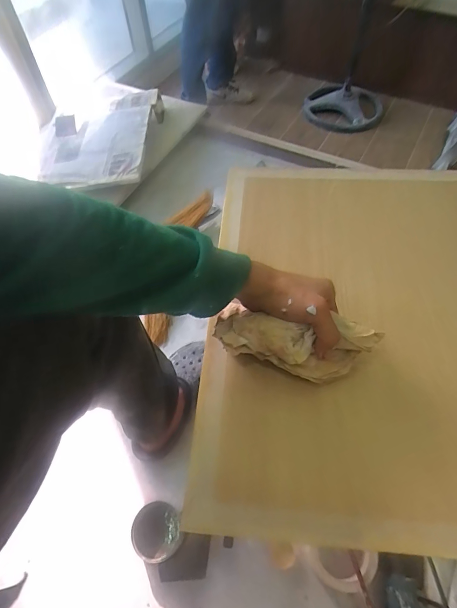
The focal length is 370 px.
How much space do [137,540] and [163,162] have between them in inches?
41.76

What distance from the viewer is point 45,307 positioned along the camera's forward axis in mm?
309

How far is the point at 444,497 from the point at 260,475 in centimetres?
16.5

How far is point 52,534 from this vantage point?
0.624 meters

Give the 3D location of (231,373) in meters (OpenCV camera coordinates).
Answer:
(0.003, 0.076, 0.404)

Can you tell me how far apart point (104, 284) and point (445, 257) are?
424mm

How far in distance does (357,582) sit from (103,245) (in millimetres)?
608

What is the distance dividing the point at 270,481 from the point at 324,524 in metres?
0.059

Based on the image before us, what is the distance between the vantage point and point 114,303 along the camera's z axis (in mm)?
326

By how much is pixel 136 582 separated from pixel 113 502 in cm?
12.7

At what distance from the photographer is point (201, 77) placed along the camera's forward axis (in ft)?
6.826

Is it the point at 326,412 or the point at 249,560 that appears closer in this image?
the point at 326,412

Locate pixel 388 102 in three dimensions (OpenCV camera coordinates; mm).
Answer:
(831, -1049, 1905)

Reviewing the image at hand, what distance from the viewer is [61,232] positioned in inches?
11.07

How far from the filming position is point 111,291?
1.045 feet

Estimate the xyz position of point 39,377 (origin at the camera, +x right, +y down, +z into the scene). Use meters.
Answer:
(-0.182, 0.071, 0.354)

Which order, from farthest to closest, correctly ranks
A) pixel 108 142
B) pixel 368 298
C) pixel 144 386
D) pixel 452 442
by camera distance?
1. pixel 108 142
2. pixel 144 386
3. pixel 368 298
4. pixel 452 442

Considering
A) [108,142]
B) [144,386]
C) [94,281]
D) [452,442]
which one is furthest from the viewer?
[108,142]

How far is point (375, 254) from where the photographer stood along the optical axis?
0.483 m

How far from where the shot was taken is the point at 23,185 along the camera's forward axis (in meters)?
0.273

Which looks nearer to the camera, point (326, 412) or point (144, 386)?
point (326, 412)

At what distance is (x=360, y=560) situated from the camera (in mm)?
562

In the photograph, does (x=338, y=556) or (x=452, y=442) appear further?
(x=338, y=556)
